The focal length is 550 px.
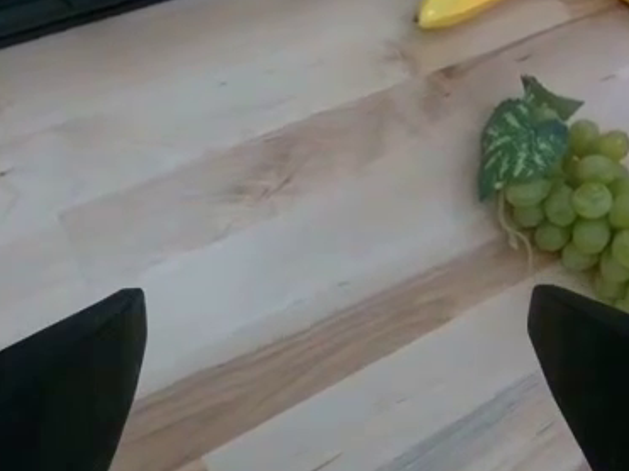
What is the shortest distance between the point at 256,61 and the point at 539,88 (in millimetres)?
166

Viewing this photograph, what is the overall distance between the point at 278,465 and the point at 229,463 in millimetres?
23

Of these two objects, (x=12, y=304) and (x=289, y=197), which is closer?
(x=12, y=304)

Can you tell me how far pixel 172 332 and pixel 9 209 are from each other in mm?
98

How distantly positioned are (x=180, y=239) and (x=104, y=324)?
18.8 cm

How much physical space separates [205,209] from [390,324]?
0.366 ft

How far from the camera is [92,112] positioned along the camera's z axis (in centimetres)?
27.6

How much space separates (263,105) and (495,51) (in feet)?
0.513

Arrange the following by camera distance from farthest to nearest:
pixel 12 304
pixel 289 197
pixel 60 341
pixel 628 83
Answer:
pixel 628 83 → pixel 289 197 → pixel 12 304 → pixel 60 341

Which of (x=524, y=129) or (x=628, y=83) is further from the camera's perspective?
(x=628, y=83)

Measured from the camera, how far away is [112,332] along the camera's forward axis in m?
0.089

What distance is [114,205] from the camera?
267 millimetres

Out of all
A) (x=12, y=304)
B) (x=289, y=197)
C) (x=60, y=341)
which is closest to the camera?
(x=60, y=341)

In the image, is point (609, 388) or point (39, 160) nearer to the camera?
point (609, 388)

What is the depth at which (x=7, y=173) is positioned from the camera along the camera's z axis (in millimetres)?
259

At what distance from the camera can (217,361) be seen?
0.261 meters

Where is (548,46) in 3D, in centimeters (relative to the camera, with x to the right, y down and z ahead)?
(15.1, -12.3, 35.8)

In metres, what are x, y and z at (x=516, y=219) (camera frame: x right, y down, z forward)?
(0.112, -0.009, 0.310)

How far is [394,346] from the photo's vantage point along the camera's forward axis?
0.929ft

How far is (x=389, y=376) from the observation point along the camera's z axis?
10.98 inches

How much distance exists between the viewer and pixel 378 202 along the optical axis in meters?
0.302

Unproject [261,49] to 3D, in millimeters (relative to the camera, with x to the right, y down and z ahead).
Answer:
(-30, -106, 309)

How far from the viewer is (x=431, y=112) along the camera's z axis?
1.065ft
